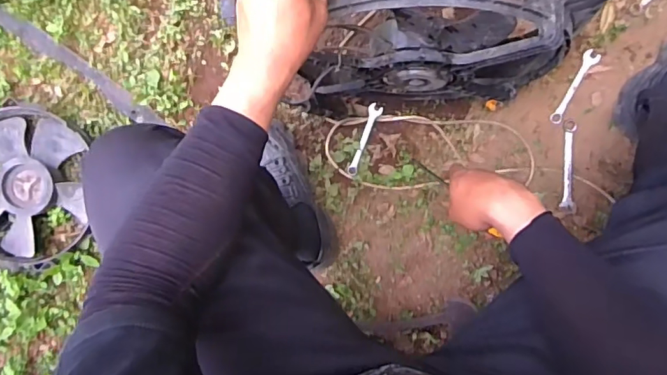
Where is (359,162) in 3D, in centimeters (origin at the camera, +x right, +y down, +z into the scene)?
(4.9, -4.7, 90.7)

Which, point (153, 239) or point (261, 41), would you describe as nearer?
point (153, 239)

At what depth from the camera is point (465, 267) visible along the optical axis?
0.892 meters

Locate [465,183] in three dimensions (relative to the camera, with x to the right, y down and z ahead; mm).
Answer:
(153, -4, 564)

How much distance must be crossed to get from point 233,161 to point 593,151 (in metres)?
0.711

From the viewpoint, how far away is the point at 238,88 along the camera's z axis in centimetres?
44.9

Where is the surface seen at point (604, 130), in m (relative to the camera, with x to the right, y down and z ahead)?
(0.483, -0.102, 0.872)

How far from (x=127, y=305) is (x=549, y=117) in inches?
31.12

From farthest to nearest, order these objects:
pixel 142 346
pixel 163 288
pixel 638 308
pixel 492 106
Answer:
pixel 492 106 → pixel 638 308 → pixel 163 288 → pixel 142 346

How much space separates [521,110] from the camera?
0.900 meters

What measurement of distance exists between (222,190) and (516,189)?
0.307m

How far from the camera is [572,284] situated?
464mm

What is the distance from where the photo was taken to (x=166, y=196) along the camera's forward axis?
1.360 feet

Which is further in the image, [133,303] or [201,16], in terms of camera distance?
[201,16]

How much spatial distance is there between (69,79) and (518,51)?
0.823 meters

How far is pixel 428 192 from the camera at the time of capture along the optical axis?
2.921 feet

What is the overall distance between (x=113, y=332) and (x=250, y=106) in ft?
0.713

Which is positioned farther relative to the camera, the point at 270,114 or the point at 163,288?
the point at 270,114

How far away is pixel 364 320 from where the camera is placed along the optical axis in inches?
35.37

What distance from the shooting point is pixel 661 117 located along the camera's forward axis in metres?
0.677

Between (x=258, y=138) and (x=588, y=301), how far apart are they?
1.111 feet

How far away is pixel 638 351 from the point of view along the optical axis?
0.408 meters

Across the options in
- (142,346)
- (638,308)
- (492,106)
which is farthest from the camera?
(492,106)
